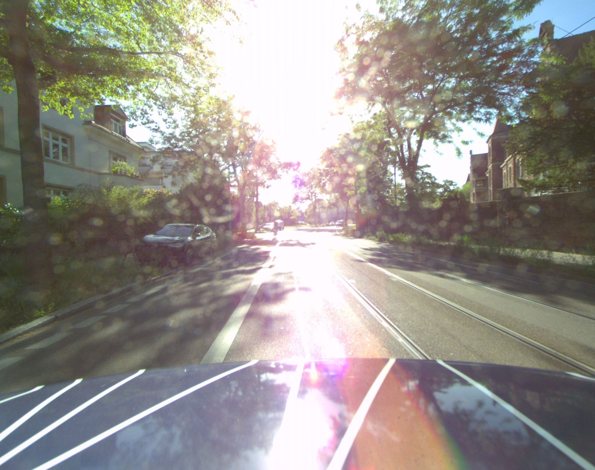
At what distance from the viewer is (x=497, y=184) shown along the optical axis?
5397 cm

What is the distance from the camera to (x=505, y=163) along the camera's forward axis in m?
47.3

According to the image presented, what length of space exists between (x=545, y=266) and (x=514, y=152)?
11.3 meters

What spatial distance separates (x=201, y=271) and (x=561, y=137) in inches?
692

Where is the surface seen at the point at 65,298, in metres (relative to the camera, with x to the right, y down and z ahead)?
(-4.62, 1.25, 5.46)

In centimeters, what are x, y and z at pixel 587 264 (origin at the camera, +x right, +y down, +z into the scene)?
(688, 70, 625)

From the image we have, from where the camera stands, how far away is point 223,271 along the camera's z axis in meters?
9.68

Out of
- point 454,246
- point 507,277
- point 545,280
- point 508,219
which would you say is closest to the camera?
point 545,280

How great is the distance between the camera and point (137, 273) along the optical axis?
774 centimetres

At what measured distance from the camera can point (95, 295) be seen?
240 inches

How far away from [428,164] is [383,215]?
1955cm

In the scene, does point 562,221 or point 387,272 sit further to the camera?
point 562,221

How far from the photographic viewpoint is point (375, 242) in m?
20.7

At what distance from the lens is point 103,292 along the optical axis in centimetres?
650

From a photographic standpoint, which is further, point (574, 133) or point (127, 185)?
point (127, 185)

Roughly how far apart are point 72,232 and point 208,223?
671 inches

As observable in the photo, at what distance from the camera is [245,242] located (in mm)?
22811

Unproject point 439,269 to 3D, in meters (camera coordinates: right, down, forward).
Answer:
(4.81, 1.17, 9.00)

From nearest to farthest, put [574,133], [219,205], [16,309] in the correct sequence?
1. [16,309]
2. [574,133]
3. [219,205]

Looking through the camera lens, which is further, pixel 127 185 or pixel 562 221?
pixel 127 185

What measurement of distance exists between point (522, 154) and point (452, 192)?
67880 millimetres

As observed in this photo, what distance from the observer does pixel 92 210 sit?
1115cm

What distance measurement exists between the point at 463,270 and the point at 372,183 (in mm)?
33798
